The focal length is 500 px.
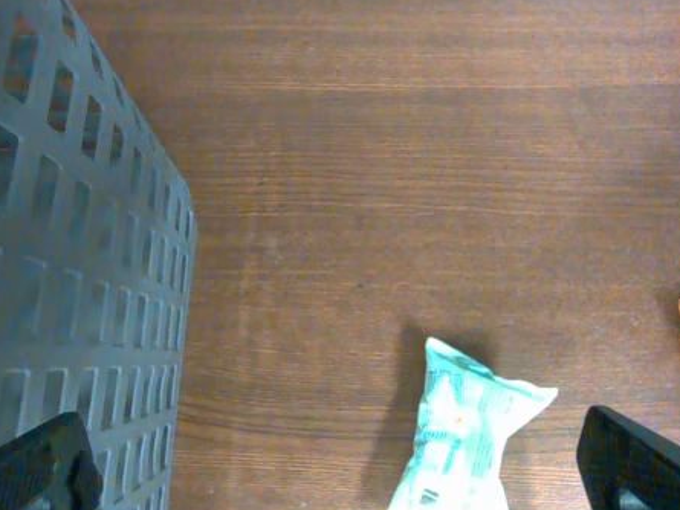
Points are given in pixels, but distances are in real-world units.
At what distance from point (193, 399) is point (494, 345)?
0.219 m

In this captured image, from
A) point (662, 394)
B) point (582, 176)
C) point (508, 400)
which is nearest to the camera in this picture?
point (508, 400)

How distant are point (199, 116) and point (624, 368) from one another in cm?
37.3

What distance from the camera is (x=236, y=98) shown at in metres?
0.409

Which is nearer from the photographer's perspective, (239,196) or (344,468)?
(344,468)

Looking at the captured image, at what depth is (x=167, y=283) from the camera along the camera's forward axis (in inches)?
12.43

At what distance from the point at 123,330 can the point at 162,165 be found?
0.105m

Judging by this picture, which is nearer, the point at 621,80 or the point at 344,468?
the point at 344,468

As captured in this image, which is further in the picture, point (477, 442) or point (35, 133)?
point (477, 442)

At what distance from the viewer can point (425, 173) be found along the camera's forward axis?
383 millimetres

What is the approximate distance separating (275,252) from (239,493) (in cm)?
17.3

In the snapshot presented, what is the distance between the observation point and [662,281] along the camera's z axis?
35.1 cm

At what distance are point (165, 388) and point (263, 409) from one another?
70mm

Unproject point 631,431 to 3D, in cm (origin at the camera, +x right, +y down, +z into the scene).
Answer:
(4.7, 2.9, 7.9)

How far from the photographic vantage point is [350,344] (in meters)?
0.358

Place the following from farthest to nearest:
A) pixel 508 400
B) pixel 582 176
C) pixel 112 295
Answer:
1. pixel 582 176
2. pixel 508 400
3. pixel 112 295

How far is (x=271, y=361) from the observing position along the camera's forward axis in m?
0.359

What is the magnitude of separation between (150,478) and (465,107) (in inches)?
13.50

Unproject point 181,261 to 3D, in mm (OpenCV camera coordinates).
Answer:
(-111, 5, 347)

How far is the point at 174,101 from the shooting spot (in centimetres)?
41.3

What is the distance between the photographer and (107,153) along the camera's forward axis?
0.711ft

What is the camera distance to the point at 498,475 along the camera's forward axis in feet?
1.084

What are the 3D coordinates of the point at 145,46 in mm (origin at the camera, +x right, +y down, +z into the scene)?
(-167, -180, 427)
